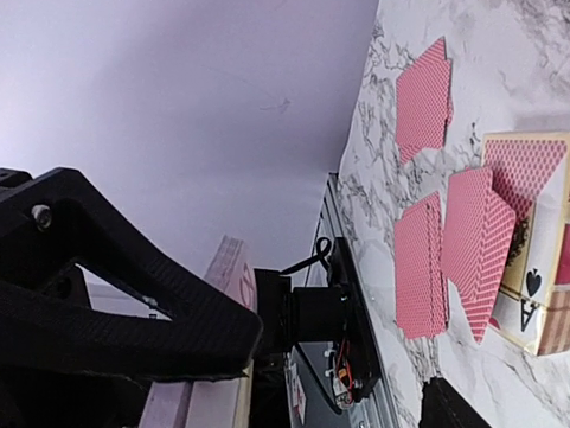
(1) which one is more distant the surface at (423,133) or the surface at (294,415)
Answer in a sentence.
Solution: Checking the surface at (423,133) against the surface at (294,415), the farther from the camera turns out to be the surface at (294,415).
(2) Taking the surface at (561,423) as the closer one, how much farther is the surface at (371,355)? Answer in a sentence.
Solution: The camera's distance to the surface at (371,355) is greater than its distance to the surface at (561,423) by 23.5 centimetres.
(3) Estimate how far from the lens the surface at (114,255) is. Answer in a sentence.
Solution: The range from the camera to the surface at (114,255) is 9.7 centimetres.
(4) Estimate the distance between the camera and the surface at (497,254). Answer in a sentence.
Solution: The distance between the lens and the surface at (497,254) is 15.3 centimetres.
